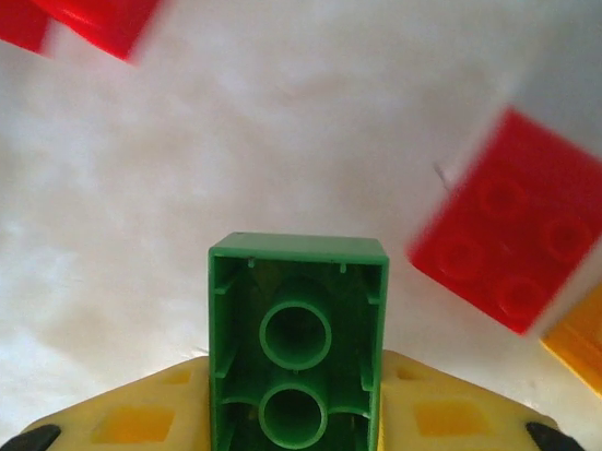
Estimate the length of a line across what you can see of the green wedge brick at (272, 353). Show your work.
Real span ≈ 2.9 cm
Edge pixels: (211, 353), (380, 353)
Span in pixels = 380 − 211 = 169 px
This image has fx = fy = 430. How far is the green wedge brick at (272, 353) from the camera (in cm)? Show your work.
Depth = focal length × real span ÷ span in pixels = 430 × 2.9 ÷ 169 = 7.4 cm
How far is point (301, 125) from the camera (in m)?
0.126
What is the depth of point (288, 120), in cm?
12.6
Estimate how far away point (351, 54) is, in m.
0.121
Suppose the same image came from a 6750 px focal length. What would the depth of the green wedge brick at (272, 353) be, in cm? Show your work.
Depth = focal length × real span ÷ span in pixels = 6750 × 2.9 ÷ 169 = 115.8 cm
